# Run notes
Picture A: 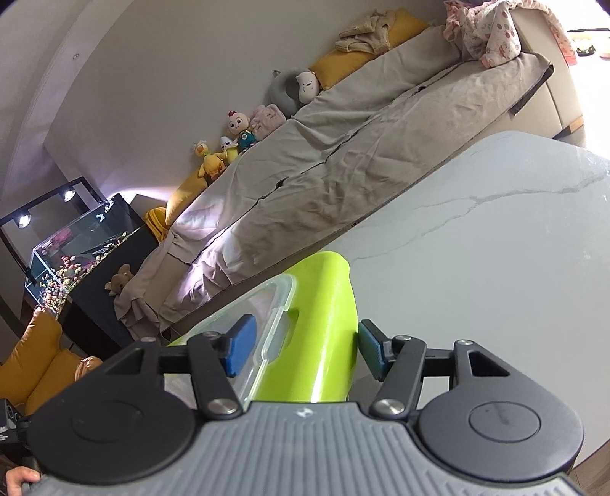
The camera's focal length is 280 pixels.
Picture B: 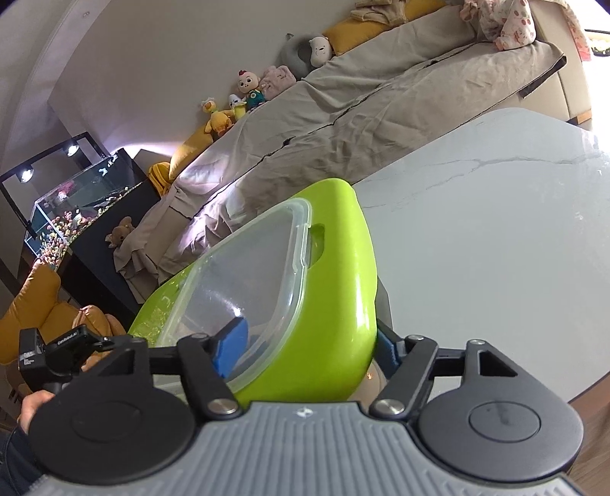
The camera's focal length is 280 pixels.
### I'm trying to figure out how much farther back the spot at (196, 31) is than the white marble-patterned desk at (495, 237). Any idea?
About 104 centimeters further away.

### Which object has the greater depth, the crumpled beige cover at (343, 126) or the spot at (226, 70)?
Looks like the spot at (226, 70).

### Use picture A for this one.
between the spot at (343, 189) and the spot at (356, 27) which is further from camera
Probably the spot at (356, 27).

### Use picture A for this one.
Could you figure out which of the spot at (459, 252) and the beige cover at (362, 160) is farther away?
The beige cover at (362, 160), I'd say.

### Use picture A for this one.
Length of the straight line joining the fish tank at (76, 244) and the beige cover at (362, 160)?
The distance is about 182 centimeters.

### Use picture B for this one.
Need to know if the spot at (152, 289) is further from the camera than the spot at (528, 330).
yes

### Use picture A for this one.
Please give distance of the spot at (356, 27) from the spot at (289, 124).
~74 centimeters

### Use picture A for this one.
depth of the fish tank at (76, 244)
It's roughly 143 centimeters from the lens.

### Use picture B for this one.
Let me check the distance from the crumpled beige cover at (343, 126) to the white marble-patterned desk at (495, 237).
I'd say 94 centimeters.

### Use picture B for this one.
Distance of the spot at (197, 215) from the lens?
About 154 centimeters.

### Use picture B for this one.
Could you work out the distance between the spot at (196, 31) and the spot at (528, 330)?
~217 centimeters

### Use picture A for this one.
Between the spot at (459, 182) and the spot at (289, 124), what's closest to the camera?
The nearer one is the spot at (459, 182).

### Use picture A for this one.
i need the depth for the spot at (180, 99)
Close to 157 centimeters.

